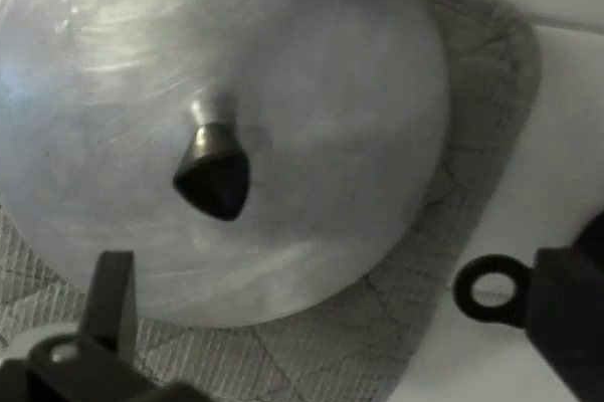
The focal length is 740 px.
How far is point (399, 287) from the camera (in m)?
0.28
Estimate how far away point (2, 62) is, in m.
0.22
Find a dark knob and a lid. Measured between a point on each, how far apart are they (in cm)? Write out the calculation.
Dark knob: at (214, 174), depth: about 20.0 cm
Lid: at (214, 76), depth: about 21.8 cm
Difference in the image plane: about 2.9 cm
Depth difference = 21.8 - 20.0 = 1.8 cm
Distance = sqrt(difference in the image plane^2 + depth difference^2) = sqrt(2.9^2 + 1.8^2) = 3.4 cm
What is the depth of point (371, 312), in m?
0.29
